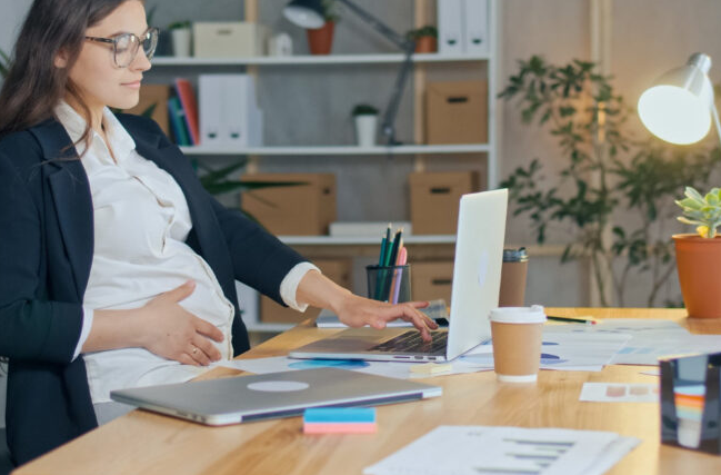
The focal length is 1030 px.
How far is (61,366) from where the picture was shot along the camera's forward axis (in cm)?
167

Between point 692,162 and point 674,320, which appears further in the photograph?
point 692,162

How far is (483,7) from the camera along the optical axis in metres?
4.24

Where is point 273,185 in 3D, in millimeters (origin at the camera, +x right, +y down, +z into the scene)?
(-320, -193, 3803)

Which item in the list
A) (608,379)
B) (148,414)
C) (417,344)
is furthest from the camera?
(417,344)

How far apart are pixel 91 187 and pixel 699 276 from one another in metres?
1.16

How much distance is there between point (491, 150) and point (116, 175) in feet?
8.69

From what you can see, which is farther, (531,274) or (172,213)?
(531,274)

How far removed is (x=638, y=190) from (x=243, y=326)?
250cm

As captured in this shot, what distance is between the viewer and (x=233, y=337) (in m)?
2.01

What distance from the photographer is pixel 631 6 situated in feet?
14.7

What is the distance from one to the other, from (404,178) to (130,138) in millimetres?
2743

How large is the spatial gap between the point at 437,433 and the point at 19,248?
33.8 inches

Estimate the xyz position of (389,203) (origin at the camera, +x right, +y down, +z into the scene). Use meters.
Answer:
(0.13, -0.15, 4.62)

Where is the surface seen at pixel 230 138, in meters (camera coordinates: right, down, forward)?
(-0.55, -0.42, 4.34)

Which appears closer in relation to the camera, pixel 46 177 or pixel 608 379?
pixel 608 379

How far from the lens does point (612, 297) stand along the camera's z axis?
4.50 metres

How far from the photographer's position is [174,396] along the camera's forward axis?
1.16 metres

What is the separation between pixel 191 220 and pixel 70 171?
0.99ft

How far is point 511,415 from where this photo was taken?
1123 mm

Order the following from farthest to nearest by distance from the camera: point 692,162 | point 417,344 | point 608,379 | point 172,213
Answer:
point 692,162 → point 172,213 → point 417,344 → point 608,379

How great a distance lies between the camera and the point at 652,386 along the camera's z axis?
4.28 feet

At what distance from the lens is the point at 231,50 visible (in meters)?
4.35
